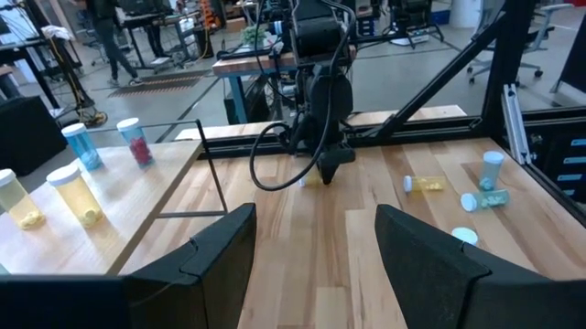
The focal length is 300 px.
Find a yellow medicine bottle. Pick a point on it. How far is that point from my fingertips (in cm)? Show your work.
Where the fingertips would meet: at (322, 218), depth ≈ 11.0 cm
Yellow medicine bottle: at (66, 178), depth ≈ 27.2 cm
Ahead = object depth - fingertip depth = 27.2 - 11.0 = 16.2 cm
Right of the fingertips ≈ -22.2 cm
Down from the fingertips ≈ -0.8 cm
Distance = √(ahead² + right² + down²) = √(16.2² + (-22.2)² + (-0.8)²) = 27.5 cm
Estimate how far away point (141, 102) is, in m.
3.746
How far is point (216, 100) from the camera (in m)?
3.433
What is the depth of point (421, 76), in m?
3.242
